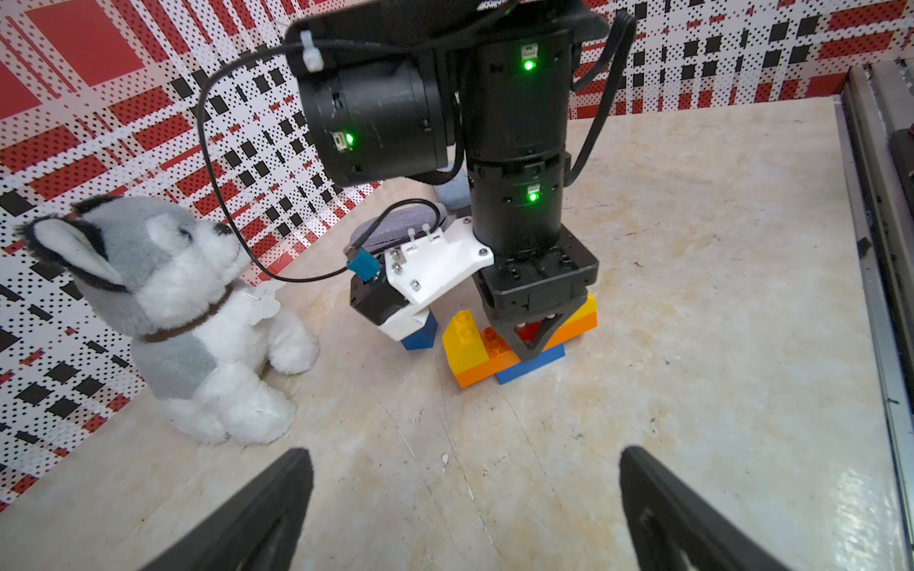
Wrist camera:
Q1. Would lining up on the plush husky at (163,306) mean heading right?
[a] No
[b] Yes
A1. a

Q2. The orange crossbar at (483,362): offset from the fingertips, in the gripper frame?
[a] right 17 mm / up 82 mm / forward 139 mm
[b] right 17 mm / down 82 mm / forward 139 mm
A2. b

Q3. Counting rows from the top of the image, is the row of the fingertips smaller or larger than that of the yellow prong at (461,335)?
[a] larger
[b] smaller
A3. a

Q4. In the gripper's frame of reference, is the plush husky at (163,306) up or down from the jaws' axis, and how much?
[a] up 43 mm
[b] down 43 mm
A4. b

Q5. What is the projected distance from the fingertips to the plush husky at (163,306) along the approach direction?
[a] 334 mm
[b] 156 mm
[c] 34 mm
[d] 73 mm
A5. b

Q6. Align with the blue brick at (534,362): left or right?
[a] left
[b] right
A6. b

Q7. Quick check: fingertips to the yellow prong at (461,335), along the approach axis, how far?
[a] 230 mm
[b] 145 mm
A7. b

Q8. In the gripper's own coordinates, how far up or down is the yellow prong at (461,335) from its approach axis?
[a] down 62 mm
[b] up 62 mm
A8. a

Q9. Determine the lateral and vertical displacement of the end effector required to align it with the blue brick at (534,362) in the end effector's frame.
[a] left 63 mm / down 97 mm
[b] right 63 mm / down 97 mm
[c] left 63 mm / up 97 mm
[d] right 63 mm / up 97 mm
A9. b

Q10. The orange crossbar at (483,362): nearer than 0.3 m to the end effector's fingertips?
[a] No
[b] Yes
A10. b

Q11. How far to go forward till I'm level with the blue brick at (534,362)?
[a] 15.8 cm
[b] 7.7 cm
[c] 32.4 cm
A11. a

